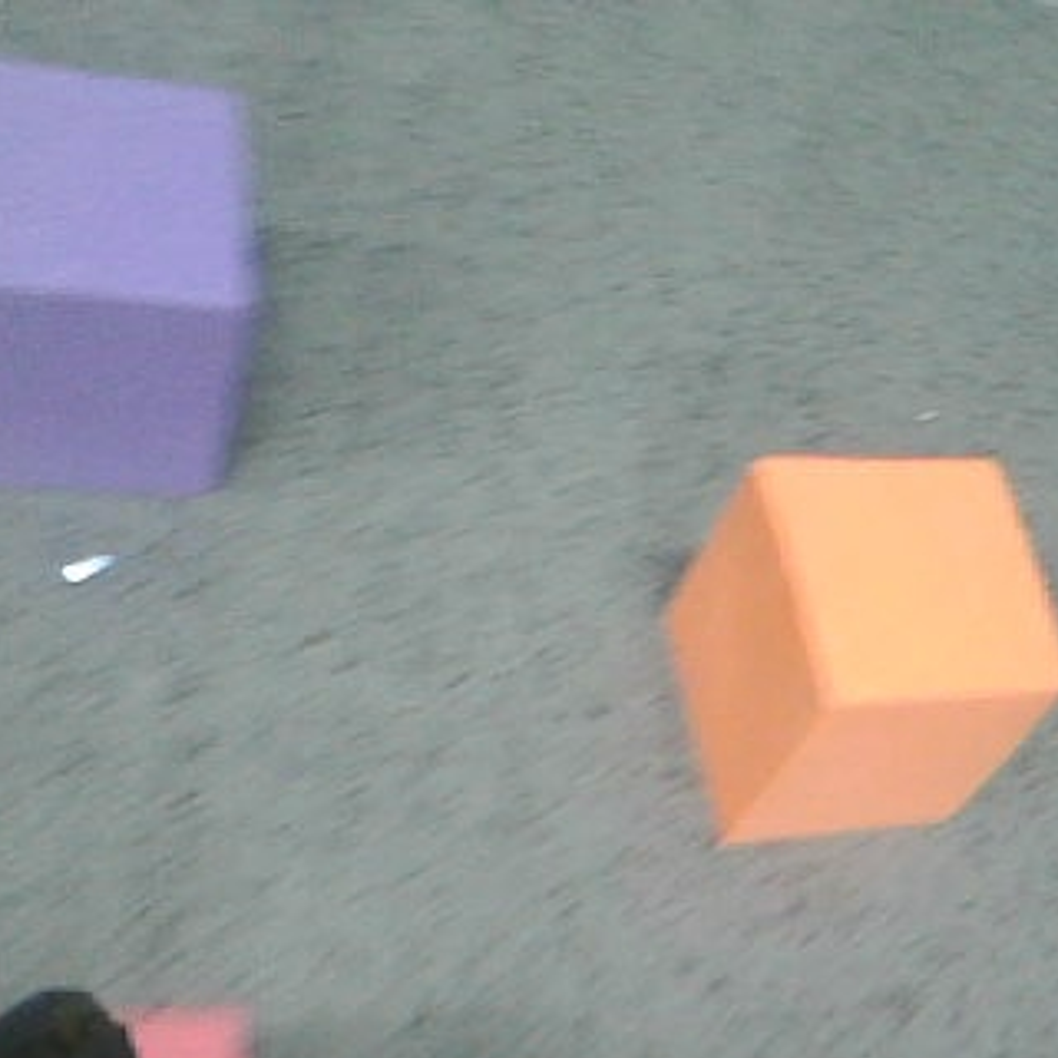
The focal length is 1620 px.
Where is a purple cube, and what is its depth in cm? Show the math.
Pixel: (74, 262)
Edges: (54, 486), (99, 76)
Apparent size = sqrt((99 - 54)^2 + (486 - 76)^2) = 412 px
Physical size: about 8.3 cm
Distance from the camera = focal length * physical size / apparent size = 1620 * 8.3 / 412 = 32.6 cm
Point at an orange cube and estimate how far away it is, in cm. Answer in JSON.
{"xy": [867, 626], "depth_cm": 32.3}
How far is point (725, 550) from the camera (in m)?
0.35
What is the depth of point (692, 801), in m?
0.36
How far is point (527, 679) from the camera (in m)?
0.36
